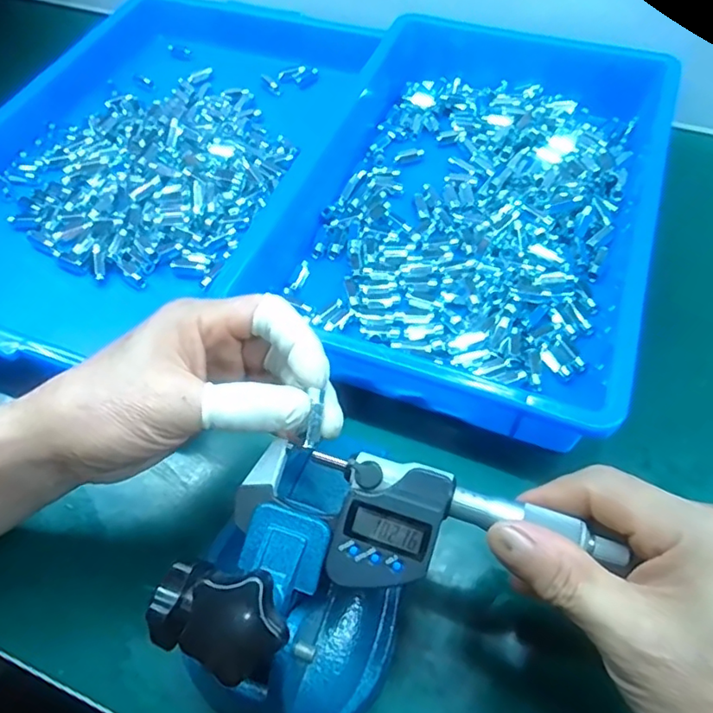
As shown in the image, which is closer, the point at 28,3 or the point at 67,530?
the point at 67,530

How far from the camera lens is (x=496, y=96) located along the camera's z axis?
1.705 feet

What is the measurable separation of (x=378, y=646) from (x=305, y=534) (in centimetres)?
8.4

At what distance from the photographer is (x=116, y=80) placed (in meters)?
0.576

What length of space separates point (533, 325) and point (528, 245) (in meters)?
0.071

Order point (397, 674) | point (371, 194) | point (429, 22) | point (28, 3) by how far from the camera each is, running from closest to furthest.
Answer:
point (397, 674) < point (371, 194) < point (429, 22) < point (28, 3)

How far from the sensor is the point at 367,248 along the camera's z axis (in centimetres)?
43.7

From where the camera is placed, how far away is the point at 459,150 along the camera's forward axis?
0.500m

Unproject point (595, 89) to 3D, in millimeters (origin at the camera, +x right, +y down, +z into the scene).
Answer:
(208, -232, 497)

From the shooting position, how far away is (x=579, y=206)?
434 millimetres

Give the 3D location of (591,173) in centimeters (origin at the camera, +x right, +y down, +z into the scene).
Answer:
(18.2, -14.2, 44.5)

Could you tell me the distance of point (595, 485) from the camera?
23.7 centimetres

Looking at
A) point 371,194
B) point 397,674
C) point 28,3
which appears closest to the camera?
point 397,674

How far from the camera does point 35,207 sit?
47.4 cm

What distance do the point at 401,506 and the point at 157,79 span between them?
21.27 inches

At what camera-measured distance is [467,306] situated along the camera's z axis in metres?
0.401

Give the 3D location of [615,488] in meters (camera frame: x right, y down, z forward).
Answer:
(0.104, 0.053, 0.231)

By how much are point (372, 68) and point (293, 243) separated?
18.8cm

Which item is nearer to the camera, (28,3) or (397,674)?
(397,674)

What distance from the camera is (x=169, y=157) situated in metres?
0.481

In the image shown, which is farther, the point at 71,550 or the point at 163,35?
the point at 163,35

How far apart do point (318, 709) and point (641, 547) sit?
0.162m

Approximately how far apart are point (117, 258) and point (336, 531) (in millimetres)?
298
